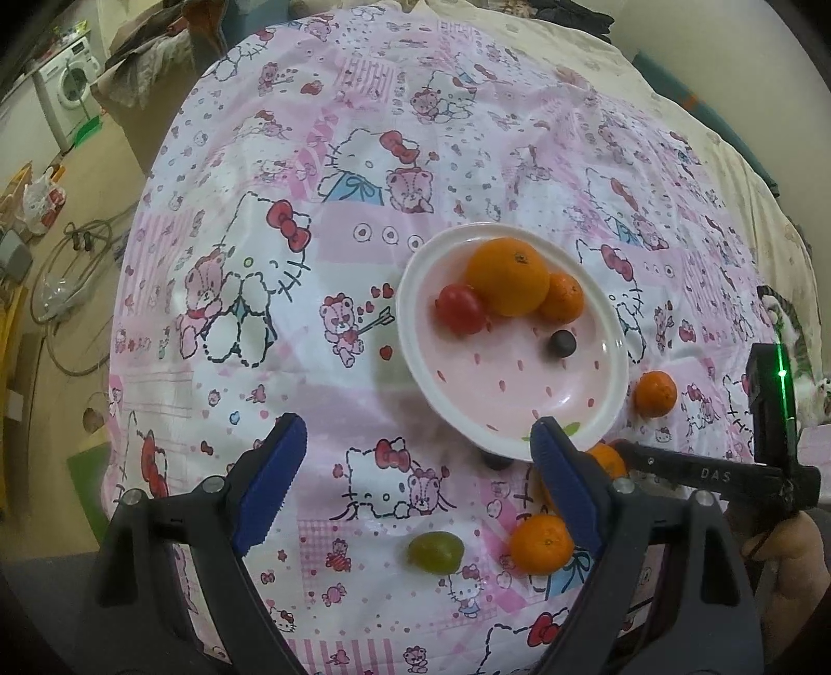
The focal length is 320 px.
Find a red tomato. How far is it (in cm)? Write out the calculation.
Location: (460, 309)
Edge pixels: (446, 286), (471, 335)
Size in the image = √((471 - 446)² + (335 - 286)²) = 55 px
Physical size ≈ 3.8 cm
Depth = focal length · physical size / size in the image = 320 · 3.8 / 55 = 22.1 cm
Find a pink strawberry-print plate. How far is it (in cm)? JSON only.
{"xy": [520, 385], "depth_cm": 22.8}
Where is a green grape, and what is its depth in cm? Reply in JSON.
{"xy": [435, 552], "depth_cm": 15.0}
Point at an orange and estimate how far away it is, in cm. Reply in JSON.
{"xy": [541, 543], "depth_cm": 15.6}
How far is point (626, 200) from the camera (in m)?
0.350
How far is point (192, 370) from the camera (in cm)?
16.4
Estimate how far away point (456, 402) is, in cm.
19.8
